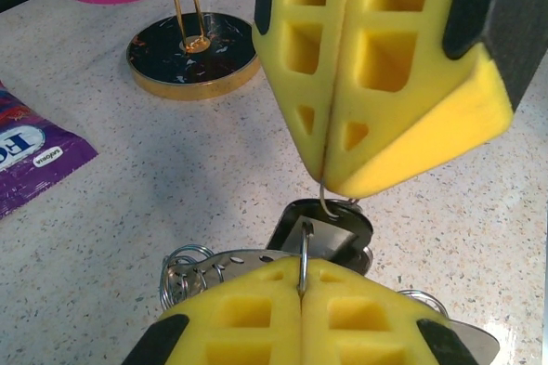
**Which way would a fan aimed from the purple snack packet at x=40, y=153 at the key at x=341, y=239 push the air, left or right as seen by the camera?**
Right

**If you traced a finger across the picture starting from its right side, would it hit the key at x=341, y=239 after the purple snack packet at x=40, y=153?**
No

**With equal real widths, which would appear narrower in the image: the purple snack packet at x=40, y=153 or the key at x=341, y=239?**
The purple snack packet

